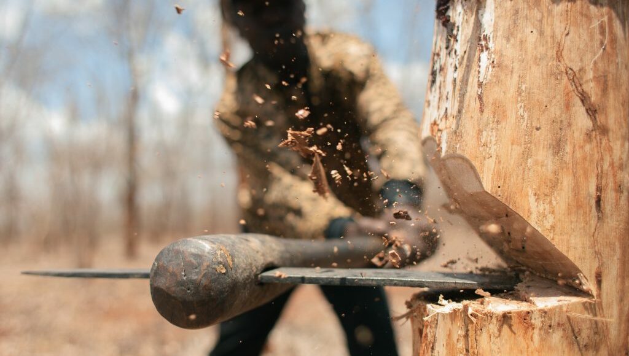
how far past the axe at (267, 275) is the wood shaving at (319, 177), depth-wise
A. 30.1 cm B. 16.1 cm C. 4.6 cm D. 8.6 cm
D. 8.6 cm
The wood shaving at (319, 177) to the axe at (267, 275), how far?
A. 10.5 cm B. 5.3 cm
A. 10.5 cm
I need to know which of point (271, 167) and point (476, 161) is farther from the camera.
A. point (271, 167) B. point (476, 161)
A. point (271, 167)
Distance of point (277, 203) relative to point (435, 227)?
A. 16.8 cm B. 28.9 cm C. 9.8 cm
A. 16.8 cm
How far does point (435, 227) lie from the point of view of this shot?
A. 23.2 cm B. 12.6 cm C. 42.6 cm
C. 42.6 cm
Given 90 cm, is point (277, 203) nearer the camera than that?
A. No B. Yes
B. Yes
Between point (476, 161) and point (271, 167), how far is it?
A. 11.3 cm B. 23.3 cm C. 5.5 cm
B. 23.3 cm
